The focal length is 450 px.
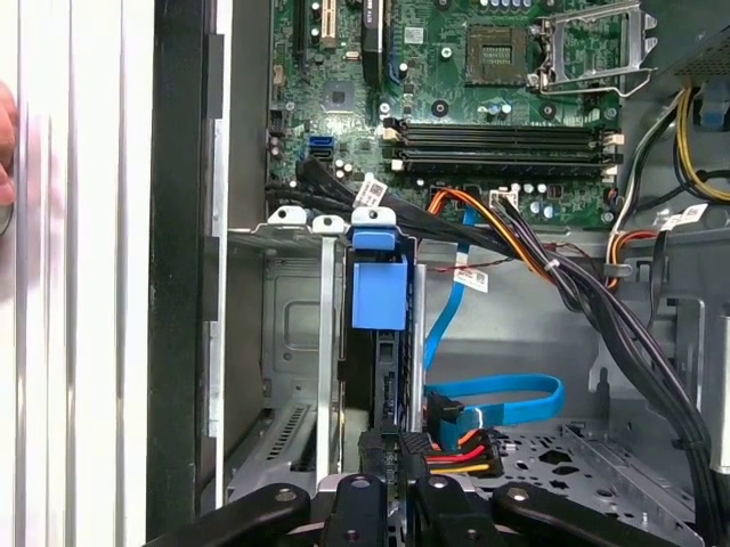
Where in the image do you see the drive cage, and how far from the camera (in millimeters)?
(299, 331), 336 millimeters

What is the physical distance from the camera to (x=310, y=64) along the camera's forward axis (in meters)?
0.320

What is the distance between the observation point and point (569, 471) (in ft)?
0.879

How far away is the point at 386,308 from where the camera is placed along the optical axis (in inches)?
7.07

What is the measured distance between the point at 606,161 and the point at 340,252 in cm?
21.6

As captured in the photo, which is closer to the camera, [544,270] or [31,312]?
[544,270]

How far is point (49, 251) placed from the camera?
0.348 m

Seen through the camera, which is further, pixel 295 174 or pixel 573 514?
pixel 295 174

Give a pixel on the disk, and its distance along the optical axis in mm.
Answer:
(379,343), 185 mm

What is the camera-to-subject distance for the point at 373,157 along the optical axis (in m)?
0.318

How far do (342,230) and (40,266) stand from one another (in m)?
0.296

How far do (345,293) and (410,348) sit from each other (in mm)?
36

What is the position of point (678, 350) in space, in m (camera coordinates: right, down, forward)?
(0.222, 0.050, 0.315)

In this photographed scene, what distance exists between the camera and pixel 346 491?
4.03 inches

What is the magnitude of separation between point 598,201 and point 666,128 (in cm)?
7.1

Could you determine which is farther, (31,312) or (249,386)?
(31,312)

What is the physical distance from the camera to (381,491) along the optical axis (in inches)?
4.06

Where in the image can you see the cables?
(462,438)

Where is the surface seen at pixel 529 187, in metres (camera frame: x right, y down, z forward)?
(0.113, -0.063, 0.306)

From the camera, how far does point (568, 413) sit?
0.336m
